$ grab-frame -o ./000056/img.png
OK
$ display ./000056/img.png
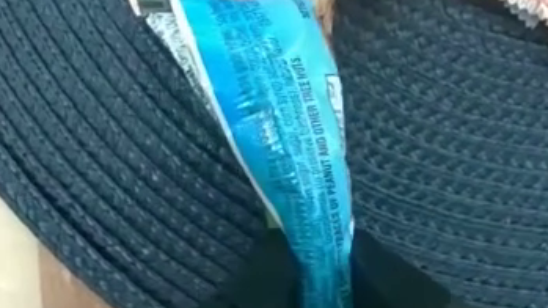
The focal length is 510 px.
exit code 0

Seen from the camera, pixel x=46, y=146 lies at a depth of 12 centimeters.
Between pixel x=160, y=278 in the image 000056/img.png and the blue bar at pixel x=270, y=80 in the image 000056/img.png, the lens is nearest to the blue bar at pixel x=270, y=80 in the image 000056/img.png.
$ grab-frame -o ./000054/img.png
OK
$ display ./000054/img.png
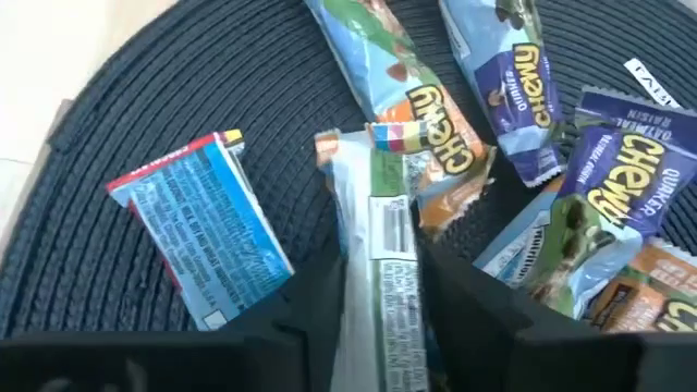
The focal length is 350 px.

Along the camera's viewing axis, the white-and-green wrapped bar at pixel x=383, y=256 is 10 centimeters out.
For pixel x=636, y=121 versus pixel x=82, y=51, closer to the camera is pixel x=636, y=121.
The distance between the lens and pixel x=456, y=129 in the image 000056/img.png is 13 centimeters.
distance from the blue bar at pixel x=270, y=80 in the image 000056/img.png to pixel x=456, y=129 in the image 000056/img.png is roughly 6 centimeters
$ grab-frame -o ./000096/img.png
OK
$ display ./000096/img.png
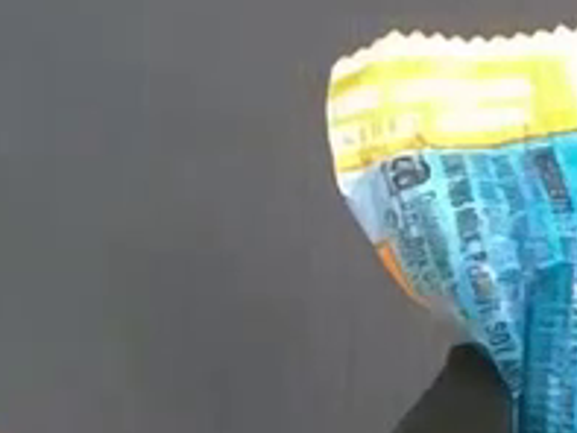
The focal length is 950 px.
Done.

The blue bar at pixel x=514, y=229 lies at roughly 10 centimeters from the camera.
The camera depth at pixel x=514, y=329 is 9 centimeters.
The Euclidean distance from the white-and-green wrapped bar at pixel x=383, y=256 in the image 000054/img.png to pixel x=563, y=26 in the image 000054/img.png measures 16 centimeters.
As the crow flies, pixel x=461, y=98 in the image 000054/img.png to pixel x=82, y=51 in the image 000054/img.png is 16 centimeters.
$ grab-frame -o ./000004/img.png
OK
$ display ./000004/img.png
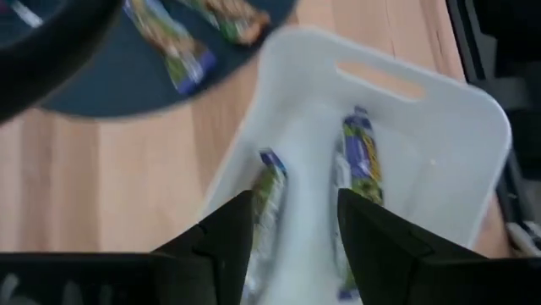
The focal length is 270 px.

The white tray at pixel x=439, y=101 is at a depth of 17 centimeters.
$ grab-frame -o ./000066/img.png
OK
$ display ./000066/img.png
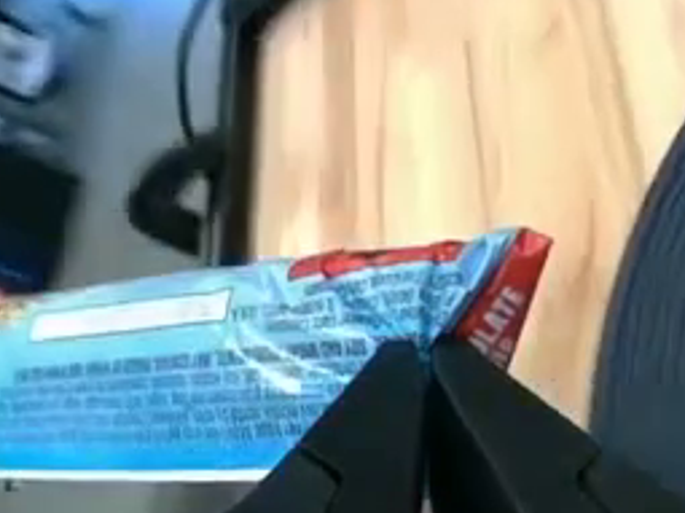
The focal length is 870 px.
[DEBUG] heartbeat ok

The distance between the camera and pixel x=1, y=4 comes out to 402 centimeters.
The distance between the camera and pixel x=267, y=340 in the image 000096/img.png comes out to 21 centimeters.
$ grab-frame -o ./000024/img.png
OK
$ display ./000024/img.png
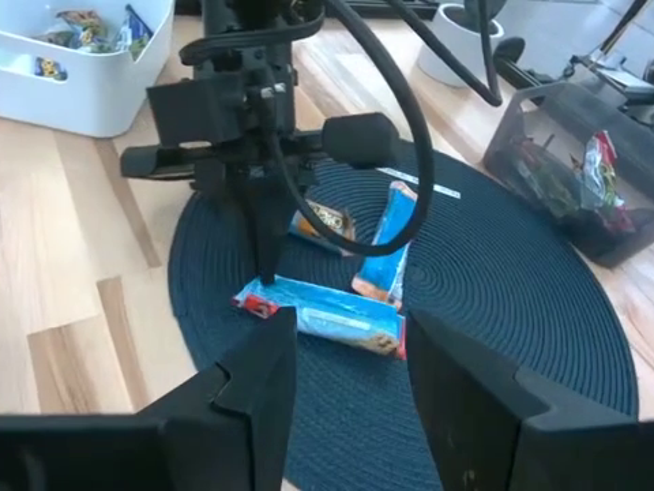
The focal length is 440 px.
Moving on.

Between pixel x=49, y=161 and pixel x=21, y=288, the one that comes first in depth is pixel x=21, y=288.
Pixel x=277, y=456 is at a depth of 8 centimeters.
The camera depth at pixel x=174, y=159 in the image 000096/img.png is 20 centimeters.
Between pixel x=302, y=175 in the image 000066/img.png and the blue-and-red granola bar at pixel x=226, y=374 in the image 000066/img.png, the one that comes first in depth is the blue-and-red granola bar at pixel x=226, y=374 in the image 000066/img.png.
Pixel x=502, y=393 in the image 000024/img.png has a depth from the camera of 7 centimeters.
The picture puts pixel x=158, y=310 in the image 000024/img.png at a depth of 29 centimeters.
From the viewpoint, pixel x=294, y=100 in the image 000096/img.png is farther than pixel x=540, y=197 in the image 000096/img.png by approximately 11 centimeters.
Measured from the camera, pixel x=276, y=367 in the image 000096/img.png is 21 centimeters away.
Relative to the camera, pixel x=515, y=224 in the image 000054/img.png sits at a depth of 13 centimeters.
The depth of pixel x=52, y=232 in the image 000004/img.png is 23 centimeters.
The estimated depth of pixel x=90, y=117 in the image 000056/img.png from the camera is 12 centimeters.
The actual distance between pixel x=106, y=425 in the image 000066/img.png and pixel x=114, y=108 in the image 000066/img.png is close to 347 centimeters.
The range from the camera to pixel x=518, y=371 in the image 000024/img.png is 7 centimeters.
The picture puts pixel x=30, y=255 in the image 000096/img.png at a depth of 20 centimeters.
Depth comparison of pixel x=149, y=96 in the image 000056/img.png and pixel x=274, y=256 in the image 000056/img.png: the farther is pixel x=149, y=96 in the image 000056/img.png.
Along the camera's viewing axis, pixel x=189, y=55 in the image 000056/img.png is 10 centimeters out.
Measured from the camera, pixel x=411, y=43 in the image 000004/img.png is 24 centimeters away.
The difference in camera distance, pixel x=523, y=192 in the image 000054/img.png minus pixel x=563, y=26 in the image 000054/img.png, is -3 centimeters.
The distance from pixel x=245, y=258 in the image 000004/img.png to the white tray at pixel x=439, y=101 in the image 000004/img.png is 16 centimeters.
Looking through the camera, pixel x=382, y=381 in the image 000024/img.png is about 29 centimeters away.
